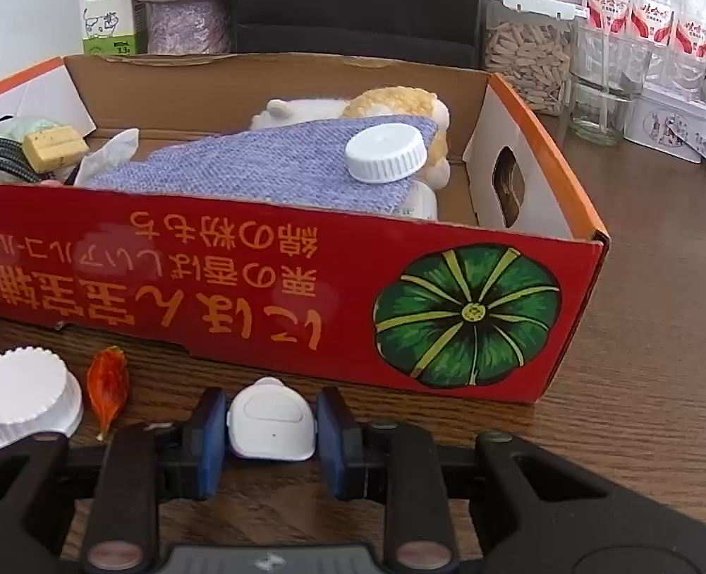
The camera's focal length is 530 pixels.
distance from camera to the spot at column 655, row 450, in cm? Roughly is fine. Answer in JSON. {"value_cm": 17}
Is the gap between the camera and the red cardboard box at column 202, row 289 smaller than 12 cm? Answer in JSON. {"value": false}
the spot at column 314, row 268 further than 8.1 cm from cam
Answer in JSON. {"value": true}
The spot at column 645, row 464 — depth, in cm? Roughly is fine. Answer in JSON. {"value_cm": 17}
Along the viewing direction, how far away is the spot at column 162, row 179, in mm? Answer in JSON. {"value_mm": 218}
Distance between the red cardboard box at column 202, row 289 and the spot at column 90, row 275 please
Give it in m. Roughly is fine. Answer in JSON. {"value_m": 0.04}
